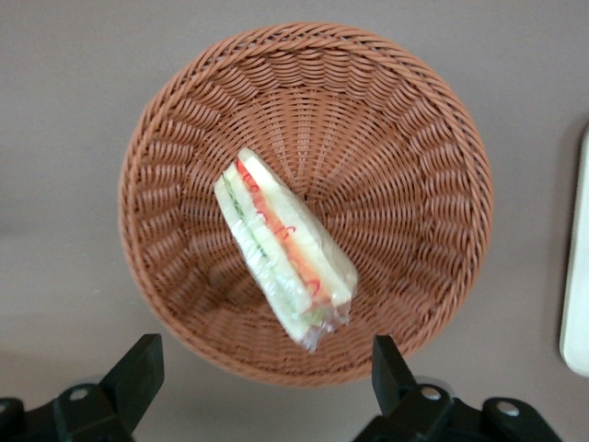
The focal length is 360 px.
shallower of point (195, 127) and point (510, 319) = Point (195, 127).
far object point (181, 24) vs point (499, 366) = Point (499, 366).
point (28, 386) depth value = 15.0in.
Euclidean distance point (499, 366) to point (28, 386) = 19.8in.
